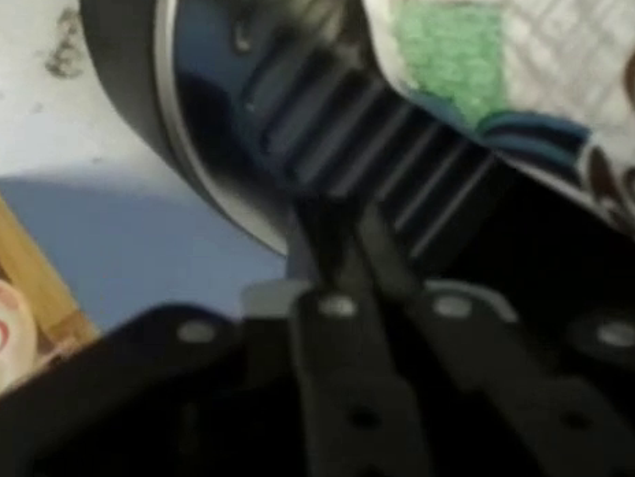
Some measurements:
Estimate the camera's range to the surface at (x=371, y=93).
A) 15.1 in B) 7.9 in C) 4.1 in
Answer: B)
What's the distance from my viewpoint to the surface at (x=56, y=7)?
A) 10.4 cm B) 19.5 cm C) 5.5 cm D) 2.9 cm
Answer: B)
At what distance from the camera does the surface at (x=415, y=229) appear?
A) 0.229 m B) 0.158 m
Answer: A)
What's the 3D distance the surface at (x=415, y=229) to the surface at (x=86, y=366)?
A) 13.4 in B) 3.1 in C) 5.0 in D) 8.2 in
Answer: C)
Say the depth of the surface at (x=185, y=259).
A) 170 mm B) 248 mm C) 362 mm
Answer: B)
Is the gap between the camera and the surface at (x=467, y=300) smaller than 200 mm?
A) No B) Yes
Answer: B)
